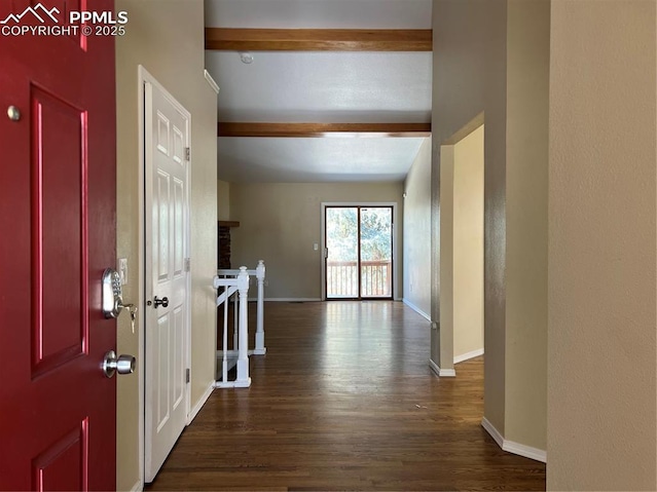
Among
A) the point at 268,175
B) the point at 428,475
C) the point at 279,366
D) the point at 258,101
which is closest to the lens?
the point at 428,475

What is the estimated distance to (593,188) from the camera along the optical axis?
35.9 inches

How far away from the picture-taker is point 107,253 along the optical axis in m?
1.02

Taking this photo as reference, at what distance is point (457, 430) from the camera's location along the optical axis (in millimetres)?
2688

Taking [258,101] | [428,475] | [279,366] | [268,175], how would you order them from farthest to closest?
[268,175], [258,101], [279,366], [428,475]

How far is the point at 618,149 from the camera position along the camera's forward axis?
839 mm

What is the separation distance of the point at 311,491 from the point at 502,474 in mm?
1016

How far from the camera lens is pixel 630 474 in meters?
0.80

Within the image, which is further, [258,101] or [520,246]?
[258,101]

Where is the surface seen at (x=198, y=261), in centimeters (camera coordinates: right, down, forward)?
(-93, 11, 298)

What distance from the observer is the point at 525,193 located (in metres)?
2.39

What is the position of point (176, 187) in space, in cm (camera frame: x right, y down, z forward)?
(-91, -35, 249)

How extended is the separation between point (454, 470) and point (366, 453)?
0.49 meters

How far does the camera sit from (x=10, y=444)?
2.25 ft

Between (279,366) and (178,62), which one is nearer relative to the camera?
(178,62)

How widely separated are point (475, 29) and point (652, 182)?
2610 millimetres

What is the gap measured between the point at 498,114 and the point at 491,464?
2022 mm

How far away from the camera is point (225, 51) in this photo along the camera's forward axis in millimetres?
4257

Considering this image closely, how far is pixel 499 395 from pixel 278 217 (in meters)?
6.91

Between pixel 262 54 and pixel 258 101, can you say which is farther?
pixel 258 101

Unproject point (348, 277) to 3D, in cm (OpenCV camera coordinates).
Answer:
(42, 69, 898)

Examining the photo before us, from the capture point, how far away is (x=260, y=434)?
2.60 metres

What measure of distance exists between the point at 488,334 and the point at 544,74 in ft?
5.21
